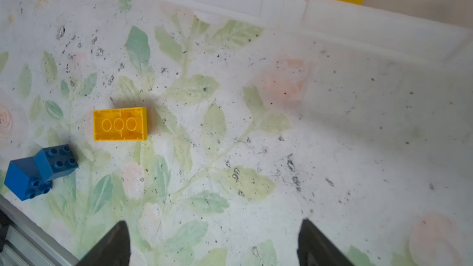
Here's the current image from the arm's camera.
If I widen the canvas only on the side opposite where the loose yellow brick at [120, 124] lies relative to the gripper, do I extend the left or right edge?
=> Right.
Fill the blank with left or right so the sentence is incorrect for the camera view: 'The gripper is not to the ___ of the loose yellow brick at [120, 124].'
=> Right.
